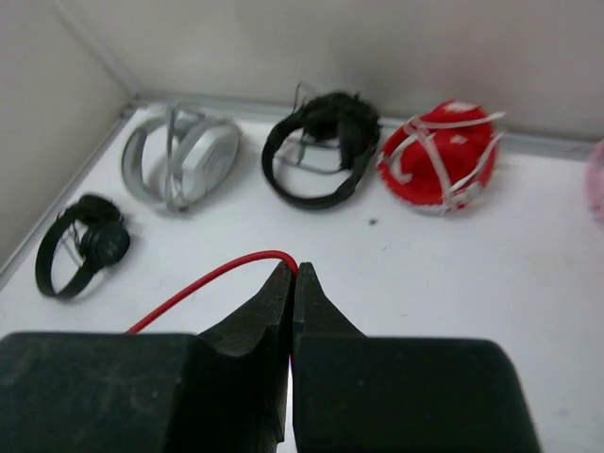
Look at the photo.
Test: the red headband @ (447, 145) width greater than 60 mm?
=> Yes
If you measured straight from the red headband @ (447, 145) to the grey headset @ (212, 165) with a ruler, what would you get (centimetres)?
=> My estimate is 32.2 cm.
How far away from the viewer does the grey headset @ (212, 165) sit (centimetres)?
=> The depth is 54.1 cm.
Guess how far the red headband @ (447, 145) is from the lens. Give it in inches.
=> Roughly 16.8 in from the viewpoint.
